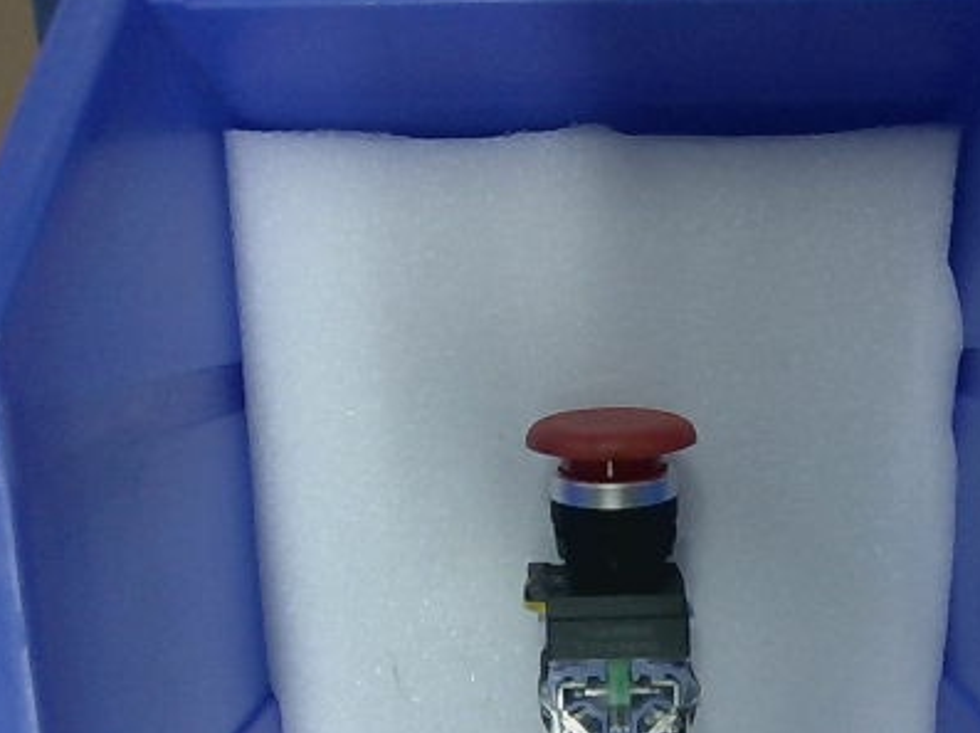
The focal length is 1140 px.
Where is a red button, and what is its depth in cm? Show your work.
Pixel: (603, 443)
Opposite edges: (529, 444), (689, 444)
Size in pixels = 689 - 529 = 160 px
Real size ~ 3.5 cm
Depth = focal length * real size / size in pixels = 1140 * 3.5 / 160 = 24.9 cm
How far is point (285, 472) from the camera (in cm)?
27.8
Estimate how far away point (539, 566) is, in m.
0.275
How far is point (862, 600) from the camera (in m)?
0.289
